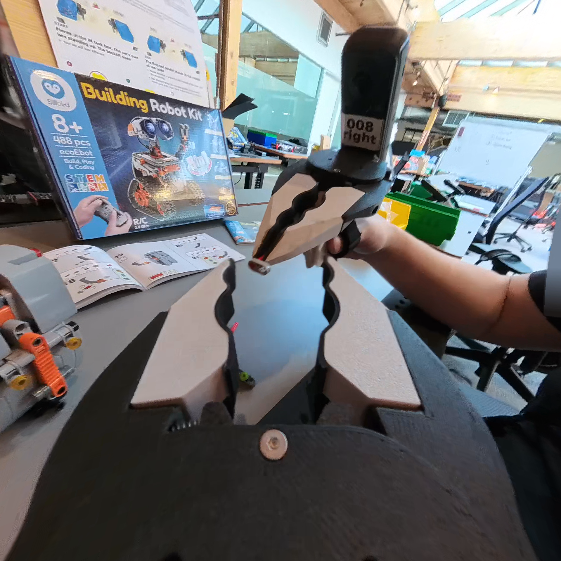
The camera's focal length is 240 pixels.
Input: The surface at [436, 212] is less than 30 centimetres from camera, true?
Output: no
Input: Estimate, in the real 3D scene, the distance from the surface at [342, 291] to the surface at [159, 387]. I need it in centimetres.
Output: 7.5 centimetres
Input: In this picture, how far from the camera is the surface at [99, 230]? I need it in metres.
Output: 0.363 metres
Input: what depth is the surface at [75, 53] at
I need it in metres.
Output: 0.380 metres
